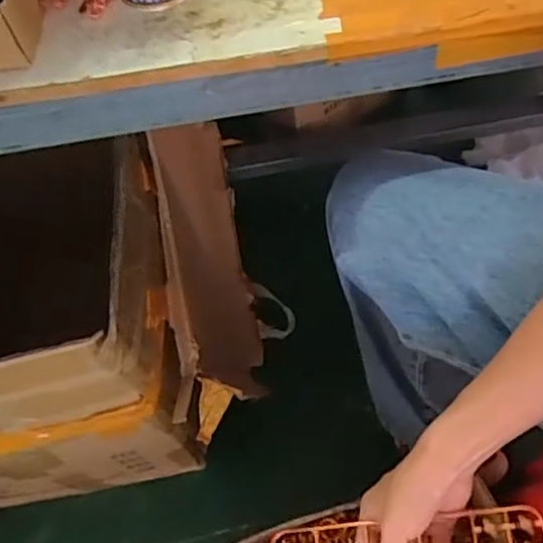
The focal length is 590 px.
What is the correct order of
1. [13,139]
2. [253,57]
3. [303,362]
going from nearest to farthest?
[253,57] → [13,139] → [303,362]

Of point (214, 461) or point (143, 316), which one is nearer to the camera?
point (143, 316)

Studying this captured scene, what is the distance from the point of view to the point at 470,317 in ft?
1.565

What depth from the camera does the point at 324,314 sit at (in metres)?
1.084

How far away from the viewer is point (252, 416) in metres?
1.013

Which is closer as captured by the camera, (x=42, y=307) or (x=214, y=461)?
(x=42, y=307)

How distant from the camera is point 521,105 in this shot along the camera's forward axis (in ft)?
3.458

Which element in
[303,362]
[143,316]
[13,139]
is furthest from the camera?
[303,362]

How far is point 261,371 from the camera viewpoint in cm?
102.6

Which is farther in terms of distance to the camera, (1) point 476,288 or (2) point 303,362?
(2) point 303,362

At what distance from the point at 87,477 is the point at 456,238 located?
0.654 metres

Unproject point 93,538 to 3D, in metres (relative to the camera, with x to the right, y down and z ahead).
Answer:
(-0.260, 0.390, 0.945)

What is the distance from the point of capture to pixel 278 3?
0.474 m

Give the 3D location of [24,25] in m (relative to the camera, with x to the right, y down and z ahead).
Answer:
(-0.191, -0.191, 0.461)

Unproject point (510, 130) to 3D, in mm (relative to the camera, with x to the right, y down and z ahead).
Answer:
(465, -273, 1105)

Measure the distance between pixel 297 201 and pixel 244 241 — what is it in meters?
0.125

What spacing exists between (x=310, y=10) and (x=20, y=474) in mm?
678

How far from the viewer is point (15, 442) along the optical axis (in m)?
0.713

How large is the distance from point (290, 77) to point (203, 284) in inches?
22.08

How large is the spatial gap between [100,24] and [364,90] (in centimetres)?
22.7

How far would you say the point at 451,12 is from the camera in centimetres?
44.5

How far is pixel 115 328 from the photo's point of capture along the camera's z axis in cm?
62.0

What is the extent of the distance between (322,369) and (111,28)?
2.322 feet
